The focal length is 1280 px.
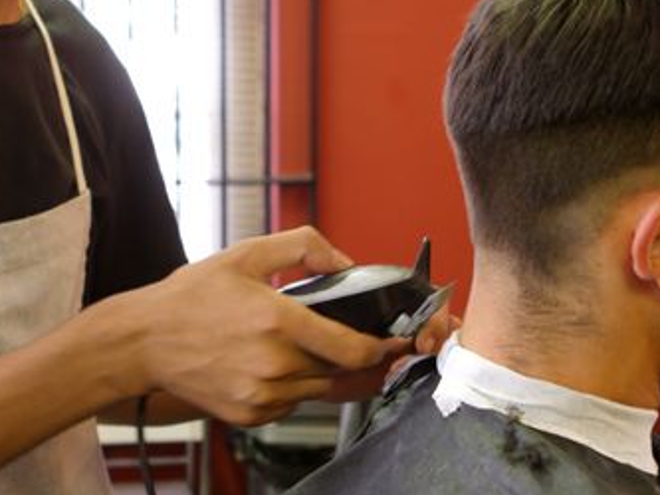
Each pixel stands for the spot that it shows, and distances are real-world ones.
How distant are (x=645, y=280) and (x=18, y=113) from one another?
66cm

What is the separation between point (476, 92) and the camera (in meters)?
1.19

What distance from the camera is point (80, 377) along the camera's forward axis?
1034 mm

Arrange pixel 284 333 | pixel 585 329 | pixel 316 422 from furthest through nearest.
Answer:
pixel 316 422 → pixel 585 329 → pixel 284 333

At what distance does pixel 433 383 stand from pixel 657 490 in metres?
0.24

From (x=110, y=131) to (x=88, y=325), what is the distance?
0.52 m

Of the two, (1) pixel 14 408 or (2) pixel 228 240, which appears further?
(2) pixel 228 240

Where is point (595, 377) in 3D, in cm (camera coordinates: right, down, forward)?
(24, 12, 119)

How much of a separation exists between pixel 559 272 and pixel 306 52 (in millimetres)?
2263

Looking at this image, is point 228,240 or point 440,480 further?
point 228,240

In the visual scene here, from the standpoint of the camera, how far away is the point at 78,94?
1.46 metres

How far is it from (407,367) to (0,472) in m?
0.44

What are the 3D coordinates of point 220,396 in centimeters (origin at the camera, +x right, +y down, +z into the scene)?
(-9, 12, 100)

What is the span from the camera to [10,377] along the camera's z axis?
104cm

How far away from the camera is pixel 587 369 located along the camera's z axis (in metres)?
1.19

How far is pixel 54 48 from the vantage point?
1451 mm

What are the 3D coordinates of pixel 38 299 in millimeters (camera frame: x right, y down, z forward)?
(-307, 56, 1335)

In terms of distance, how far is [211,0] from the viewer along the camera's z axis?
3.34 m

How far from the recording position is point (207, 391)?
1006mm

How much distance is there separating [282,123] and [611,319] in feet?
7.50

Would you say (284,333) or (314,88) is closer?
(284,333)

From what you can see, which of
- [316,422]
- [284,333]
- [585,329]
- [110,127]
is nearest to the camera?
[284,333]

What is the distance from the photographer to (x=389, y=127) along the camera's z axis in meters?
3.43
